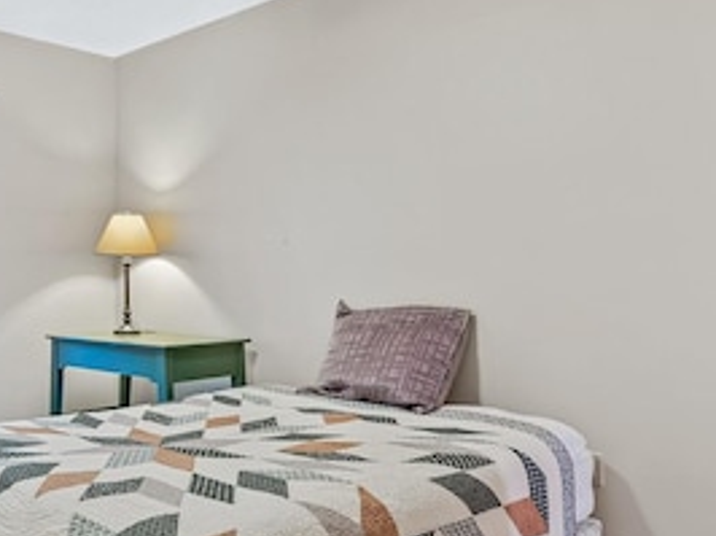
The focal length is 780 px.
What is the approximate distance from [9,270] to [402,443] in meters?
2.63

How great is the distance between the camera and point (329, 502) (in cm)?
177

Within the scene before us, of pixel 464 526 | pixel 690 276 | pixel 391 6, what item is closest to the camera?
pixel 464 526

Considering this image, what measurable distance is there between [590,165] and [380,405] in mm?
1118

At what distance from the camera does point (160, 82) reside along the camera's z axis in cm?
438

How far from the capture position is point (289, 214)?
3.81 metres

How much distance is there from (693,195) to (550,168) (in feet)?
1.54

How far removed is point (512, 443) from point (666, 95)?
1.26 m

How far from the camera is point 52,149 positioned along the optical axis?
4232 millimetres

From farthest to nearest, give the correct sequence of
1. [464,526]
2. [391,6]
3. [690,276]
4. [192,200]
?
[192,200], [391,6], [690,276], [464,526]

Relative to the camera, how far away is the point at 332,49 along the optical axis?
3661 mm

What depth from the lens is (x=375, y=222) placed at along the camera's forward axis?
351 cm

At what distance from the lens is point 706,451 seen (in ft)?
9.08

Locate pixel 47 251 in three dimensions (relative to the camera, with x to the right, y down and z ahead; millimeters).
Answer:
(-1777, -96, 4187)

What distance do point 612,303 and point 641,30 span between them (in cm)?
91

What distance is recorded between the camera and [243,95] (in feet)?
13.1

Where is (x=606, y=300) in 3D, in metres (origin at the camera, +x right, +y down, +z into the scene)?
(0.81, 0.12, 2.96)

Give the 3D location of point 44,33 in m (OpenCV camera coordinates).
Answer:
(-1.73, -1.30, 4.07)

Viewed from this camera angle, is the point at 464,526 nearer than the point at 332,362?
Yes

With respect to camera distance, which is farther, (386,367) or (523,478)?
(386,367)

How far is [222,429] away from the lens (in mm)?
2427

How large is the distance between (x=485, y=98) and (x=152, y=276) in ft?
7.14

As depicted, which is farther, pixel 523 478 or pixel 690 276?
pixel 690 276
